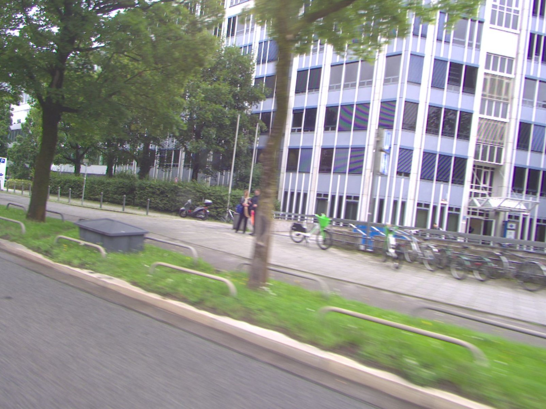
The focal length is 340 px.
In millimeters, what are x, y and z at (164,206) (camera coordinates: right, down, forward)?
(-7520, 124, 23061)

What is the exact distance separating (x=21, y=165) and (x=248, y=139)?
35.0 meters

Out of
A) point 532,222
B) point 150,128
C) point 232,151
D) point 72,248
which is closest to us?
point 72,248

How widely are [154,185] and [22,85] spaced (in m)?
14.5

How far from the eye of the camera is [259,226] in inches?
218

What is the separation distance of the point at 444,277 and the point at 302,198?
1838 centimetres

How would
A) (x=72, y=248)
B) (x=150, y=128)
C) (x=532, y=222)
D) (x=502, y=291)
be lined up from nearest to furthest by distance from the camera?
1. (x=72, y=248)
2. (x=502, y=291)
3. (x=150, y=128)
4. (x=532, y=222)

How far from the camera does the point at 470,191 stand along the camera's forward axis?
24.7 meters

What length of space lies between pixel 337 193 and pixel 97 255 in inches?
811

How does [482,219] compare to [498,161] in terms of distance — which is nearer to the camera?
[498,161]

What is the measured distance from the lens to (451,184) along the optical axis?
2423 cm

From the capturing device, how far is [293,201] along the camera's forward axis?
27.7 metres

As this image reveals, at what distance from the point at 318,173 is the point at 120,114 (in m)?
18.4

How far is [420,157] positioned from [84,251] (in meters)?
22.4

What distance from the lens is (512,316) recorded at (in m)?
6.06

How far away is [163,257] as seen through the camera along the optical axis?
7.29 meters

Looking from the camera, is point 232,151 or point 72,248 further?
point 232,151

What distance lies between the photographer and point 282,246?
11.3 meters

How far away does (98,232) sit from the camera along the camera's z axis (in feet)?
23.7

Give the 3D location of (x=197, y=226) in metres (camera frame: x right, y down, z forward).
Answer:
(-3.25, 0.92, 14.23)

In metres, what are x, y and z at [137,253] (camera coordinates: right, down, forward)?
(-3.04, 1.05, 7.37)

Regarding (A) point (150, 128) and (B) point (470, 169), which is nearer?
(A) point (150, 128)

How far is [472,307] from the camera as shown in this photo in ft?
21.0
